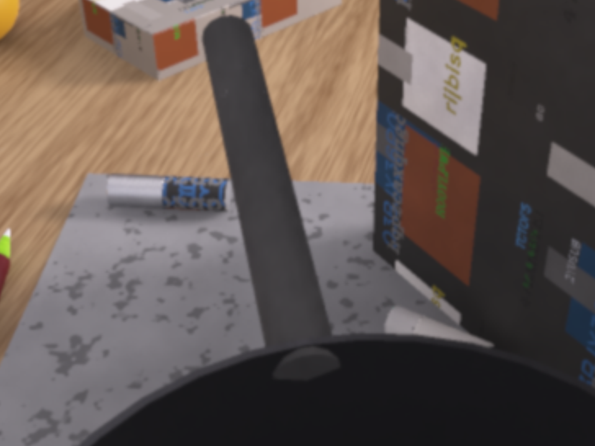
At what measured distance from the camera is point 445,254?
1.500 ft

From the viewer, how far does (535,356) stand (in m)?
0.426

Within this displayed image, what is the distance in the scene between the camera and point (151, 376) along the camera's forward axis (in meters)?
0.451

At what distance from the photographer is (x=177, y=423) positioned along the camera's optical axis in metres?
0.297

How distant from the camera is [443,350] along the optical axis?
0.986 ft

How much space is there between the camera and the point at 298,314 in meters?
0.310

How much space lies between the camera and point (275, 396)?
0.310 metres

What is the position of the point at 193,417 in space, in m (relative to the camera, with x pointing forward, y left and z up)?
(0.300, 0.031, -0.059)

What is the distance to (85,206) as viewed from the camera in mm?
554

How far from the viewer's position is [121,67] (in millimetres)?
681
